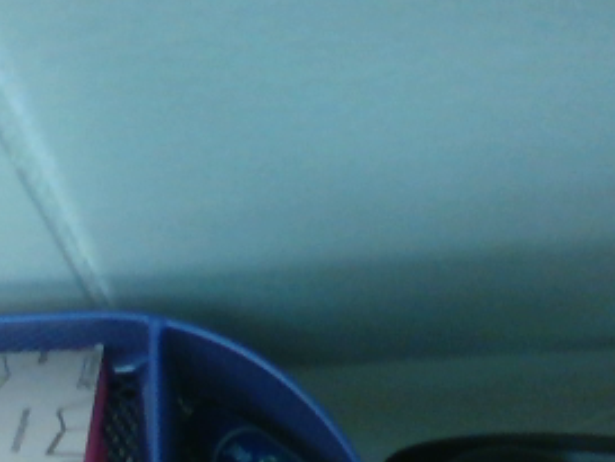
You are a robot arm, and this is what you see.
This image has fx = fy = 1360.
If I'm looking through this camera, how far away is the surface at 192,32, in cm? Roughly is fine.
~19 centimetres
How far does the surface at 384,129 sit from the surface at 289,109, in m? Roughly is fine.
~0.02 metres
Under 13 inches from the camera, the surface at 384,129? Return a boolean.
true
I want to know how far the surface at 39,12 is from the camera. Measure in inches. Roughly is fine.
~7 inches
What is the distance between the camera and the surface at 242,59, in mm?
~198 millimetres
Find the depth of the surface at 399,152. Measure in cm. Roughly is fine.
~23 centimetres
